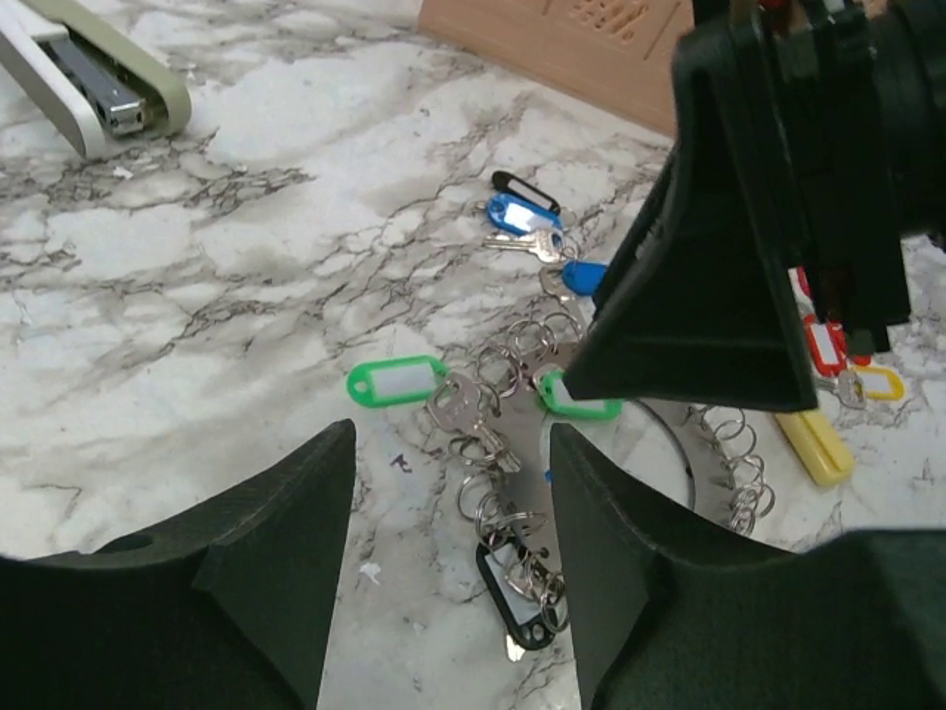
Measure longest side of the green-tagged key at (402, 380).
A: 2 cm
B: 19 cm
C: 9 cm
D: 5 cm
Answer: D
